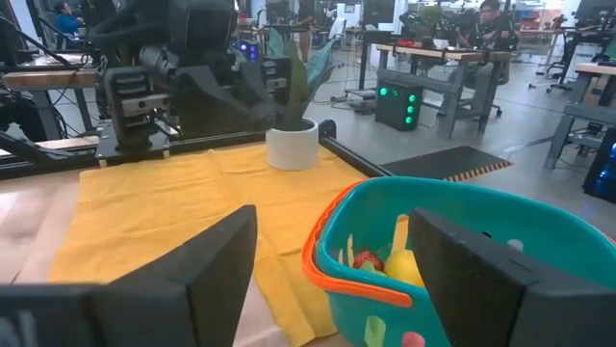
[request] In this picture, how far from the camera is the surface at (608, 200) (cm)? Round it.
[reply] 216
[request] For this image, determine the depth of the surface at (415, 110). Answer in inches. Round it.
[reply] 135
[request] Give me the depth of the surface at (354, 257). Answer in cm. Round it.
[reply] 32
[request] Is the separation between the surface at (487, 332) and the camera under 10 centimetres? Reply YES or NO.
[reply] YES
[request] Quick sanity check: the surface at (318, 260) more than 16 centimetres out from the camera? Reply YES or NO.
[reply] YES
